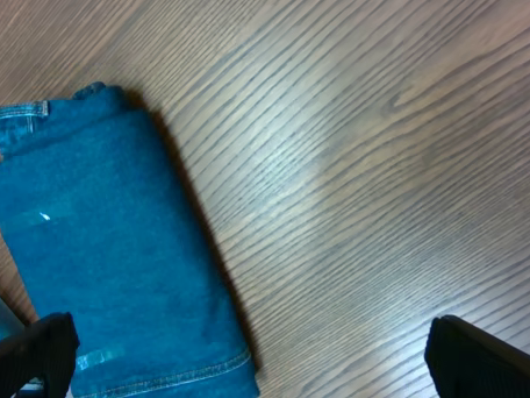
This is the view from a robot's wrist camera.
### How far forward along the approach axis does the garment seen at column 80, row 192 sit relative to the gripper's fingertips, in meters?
0.212 m along the approach axis.

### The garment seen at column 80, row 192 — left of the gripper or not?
yes

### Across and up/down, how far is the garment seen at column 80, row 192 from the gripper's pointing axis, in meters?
Go 0.142 m left and 0.055 m down.

